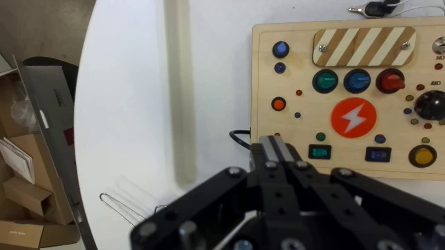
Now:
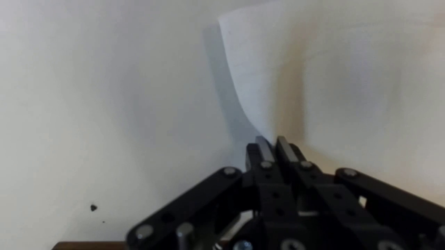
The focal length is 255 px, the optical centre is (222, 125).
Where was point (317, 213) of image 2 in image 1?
on the gripper
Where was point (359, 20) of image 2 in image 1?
out of view
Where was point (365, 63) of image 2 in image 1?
out of view
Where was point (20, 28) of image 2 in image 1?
out of view
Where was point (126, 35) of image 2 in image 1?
out of view
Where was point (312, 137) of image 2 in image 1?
out of view
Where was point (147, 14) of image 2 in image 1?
out of view
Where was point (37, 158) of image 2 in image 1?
out of view
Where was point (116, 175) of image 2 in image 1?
out of view
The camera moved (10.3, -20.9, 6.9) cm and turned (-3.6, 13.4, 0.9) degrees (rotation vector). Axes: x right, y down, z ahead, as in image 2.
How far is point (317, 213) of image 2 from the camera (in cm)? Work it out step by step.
In image 1: it moves with the camera, so can't triangulate
Depth ≈ 10.0 cm
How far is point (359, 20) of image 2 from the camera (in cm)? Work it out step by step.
In image 1: out of view, so can't triangulate
Depth ≈ 15.5 cm
